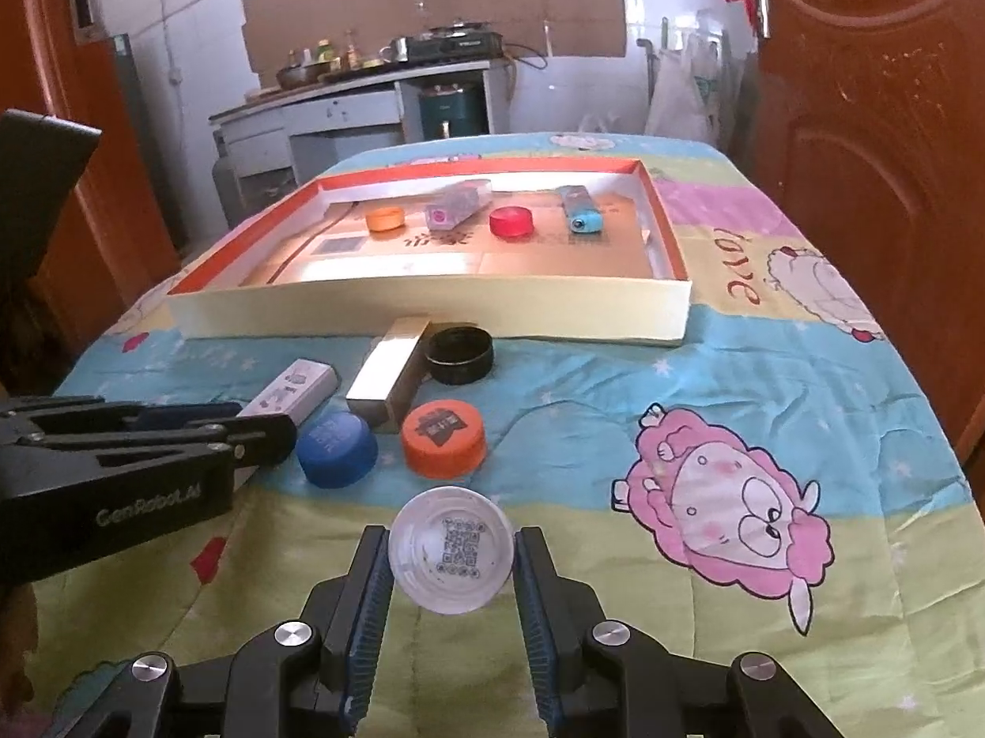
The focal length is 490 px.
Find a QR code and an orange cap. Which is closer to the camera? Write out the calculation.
QR code: pixel (463, 534), depth: about 10.9 cm
Orange cap: pixel (441, 434), depth: about 16.9 cm
Compare the depths: 10.9 < 16.9
Closer to the camera: QR code
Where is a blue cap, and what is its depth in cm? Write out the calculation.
Position in the image: (336, 448)
Opposite edges: (302, 467), (373, 432)
Size in the image = sqrt((373 - 302)^2 + (467 - 432)^2) = 79 px
Actual size: about 2.9 cm
Depth = focal length * actual size / size in the image = 490 * 2.9 / 79 = 18.0 cm
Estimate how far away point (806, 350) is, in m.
0.196
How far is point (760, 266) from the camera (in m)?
0.261
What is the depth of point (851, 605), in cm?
10.6
